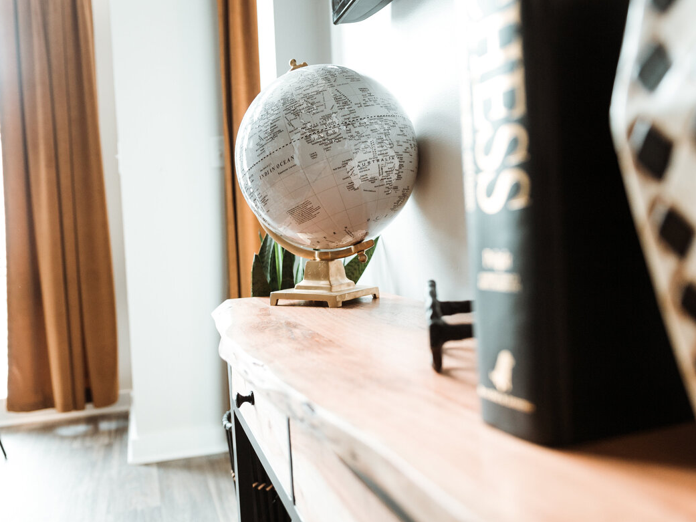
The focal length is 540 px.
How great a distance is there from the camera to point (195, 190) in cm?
250

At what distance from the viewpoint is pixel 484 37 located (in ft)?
0.93

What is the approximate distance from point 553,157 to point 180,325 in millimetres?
2367

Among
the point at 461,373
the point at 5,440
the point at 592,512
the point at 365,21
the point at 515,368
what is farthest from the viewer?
the point at 5,440

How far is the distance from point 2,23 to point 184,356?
2.03 meters

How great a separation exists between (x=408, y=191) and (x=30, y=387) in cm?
292

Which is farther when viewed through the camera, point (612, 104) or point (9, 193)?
point (9, 193)

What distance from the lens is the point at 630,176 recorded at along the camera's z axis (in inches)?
8.7

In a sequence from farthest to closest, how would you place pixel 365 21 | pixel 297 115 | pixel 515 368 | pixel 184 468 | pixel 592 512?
pixel 184 468, pixel 365 21, pixel 297 115, pixel 515 368, pixel 592 512

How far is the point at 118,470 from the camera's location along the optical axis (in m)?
2.35

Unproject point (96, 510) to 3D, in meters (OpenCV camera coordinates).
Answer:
(-0.92, 0.91, 2.01)

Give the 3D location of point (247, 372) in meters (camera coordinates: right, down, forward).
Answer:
(-0.10, 0.11, 0.52)

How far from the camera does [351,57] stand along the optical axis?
4.10 feet

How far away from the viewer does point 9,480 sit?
2298mm

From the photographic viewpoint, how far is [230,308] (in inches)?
35.6

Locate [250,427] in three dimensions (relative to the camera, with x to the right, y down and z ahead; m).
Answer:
(-0.15, 0.25, 0.83)

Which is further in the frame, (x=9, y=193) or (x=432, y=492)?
(x=9, y=193)

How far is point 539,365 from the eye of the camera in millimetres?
262

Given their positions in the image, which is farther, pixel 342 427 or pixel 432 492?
pixel 342 427

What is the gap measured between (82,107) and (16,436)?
1.78m

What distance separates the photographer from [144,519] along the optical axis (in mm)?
1928

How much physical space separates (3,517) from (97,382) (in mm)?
1136

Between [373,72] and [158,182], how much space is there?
1.57 m
